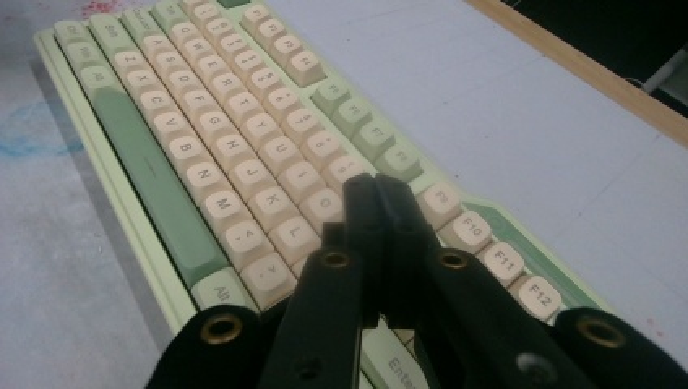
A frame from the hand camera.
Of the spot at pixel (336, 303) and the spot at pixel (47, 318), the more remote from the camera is the spot at pixel (47, 318).
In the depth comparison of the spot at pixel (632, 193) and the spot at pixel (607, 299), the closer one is the spot at pixel (607, 299).
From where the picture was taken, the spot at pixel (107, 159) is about 16.7 centimetres away.
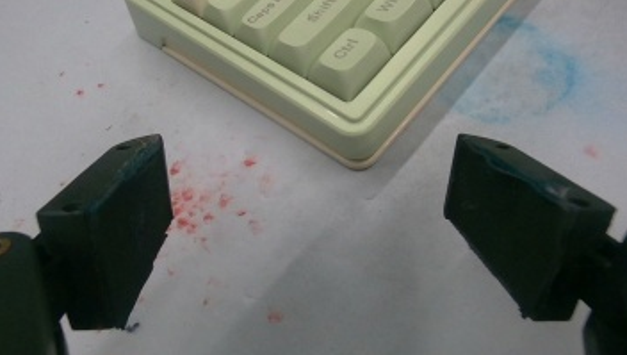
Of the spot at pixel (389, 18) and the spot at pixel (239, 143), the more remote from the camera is the spot at pixel (239, 143).
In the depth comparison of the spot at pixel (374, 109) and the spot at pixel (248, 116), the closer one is the spot at pixel (374, 109).
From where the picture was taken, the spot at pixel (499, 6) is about 14.7 centimetres away.
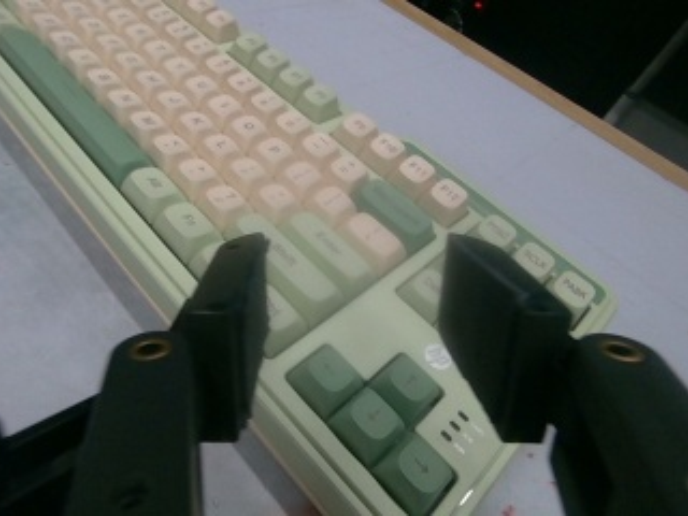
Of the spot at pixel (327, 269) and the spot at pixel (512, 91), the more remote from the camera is the spot at pixel (512, 91).
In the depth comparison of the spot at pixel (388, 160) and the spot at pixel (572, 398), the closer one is the spot at pixel (572, 398).
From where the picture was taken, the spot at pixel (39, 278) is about 16.8 centimetres away.
